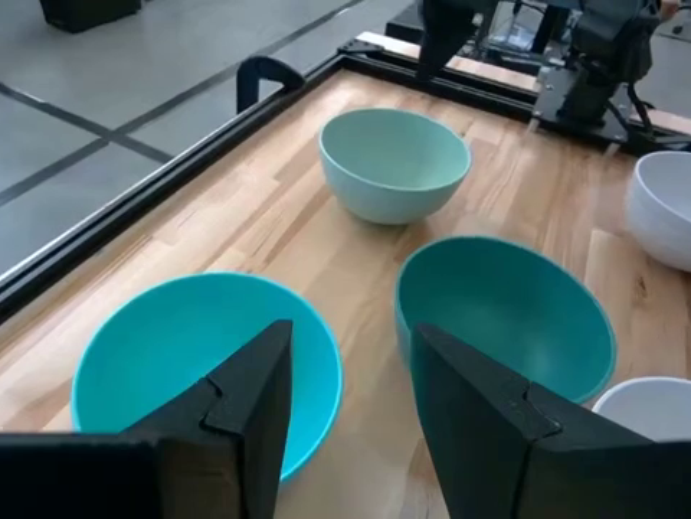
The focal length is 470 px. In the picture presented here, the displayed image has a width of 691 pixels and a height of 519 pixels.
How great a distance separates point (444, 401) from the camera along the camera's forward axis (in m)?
0.087

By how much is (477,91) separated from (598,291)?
39.2cm

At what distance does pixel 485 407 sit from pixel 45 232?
6.236ft

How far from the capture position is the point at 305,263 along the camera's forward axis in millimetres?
436

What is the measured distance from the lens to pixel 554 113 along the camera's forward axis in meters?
0.674

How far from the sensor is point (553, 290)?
1.199 ft

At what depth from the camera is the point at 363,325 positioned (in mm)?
392

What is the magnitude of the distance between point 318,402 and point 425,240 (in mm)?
251

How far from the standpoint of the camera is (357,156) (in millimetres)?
510

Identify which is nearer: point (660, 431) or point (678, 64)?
point (660, 431)

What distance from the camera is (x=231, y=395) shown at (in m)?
0.068

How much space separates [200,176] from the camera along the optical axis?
0.509 meters

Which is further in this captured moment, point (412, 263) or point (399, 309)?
point (412, 263)

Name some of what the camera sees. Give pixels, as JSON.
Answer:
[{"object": "bright teal bowl", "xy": [206, 366]}]

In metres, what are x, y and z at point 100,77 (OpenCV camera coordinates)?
(-1.380, -1.024, 2.528)

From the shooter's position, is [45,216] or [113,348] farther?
[45,216]

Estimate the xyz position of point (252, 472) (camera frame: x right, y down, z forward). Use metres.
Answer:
(-0.013, 0.030, 0.064)

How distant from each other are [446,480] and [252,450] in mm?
42
